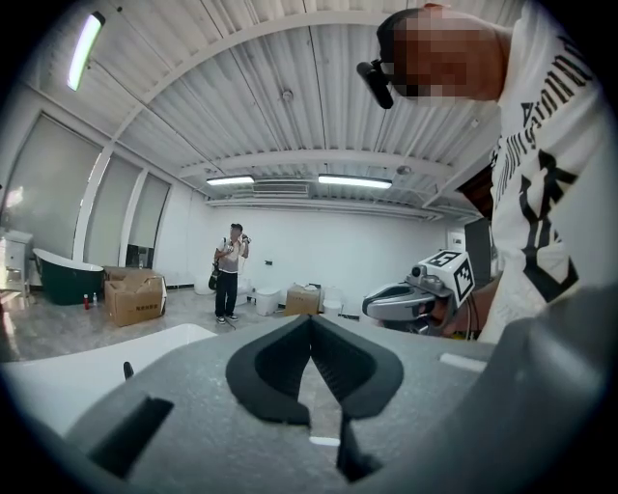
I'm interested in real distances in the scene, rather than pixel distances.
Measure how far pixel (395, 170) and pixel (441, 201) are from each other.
170 cm.
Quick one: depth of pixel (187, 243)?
345 cm.
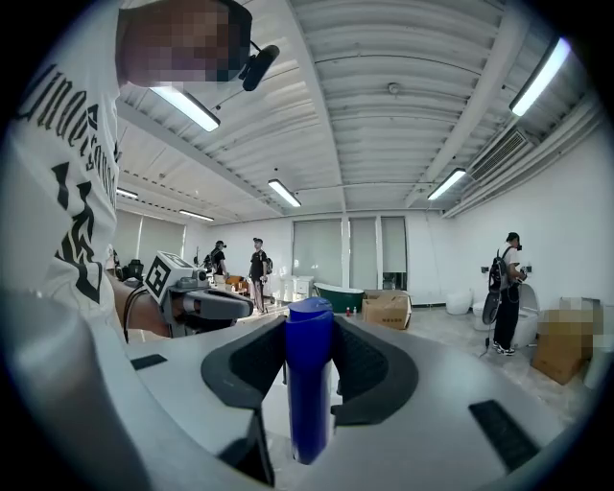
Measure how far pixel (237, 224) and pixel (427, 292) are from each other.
677 cm.
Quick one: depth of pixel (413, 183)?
230 cm.
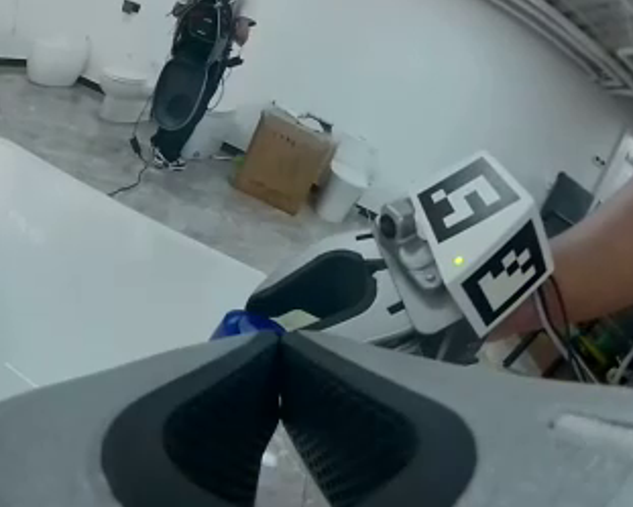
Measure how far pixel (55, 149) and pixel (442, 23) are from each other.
355 cm.
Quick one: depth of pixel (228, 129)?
282 cm.
